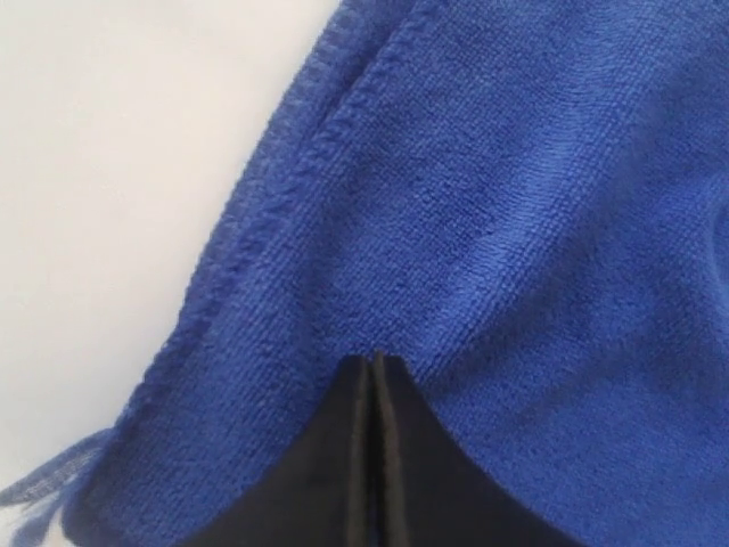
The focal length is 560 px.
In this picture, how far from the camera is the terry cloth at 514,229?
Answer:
13.2 cm
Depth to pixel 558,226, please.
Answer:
13.1 cm
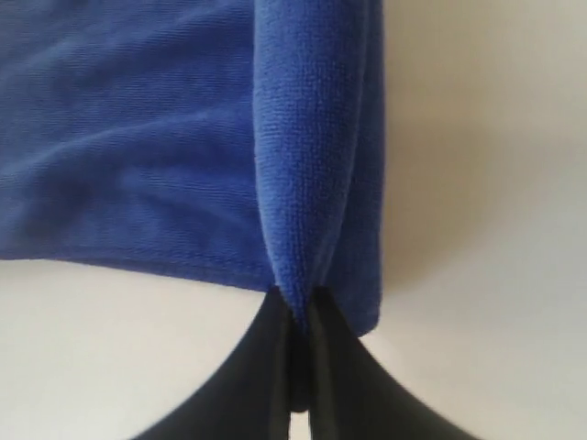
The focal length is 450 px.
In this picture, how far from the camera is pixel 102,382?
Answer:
21.1 cm
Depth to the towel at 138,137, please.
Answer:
21.4 cm
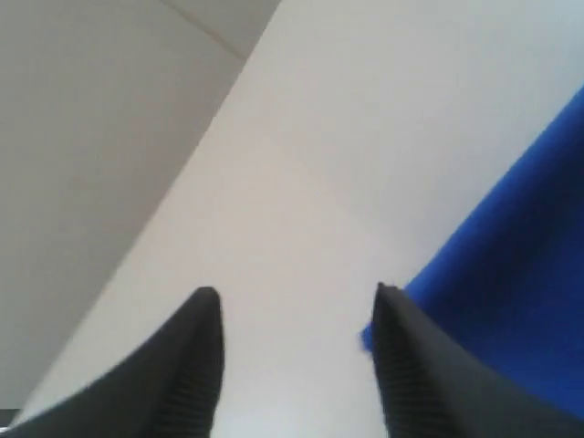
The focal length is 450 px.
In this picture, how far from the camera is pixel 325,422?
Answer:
23.7 cm
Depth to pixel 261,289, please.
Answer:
29.8 cm
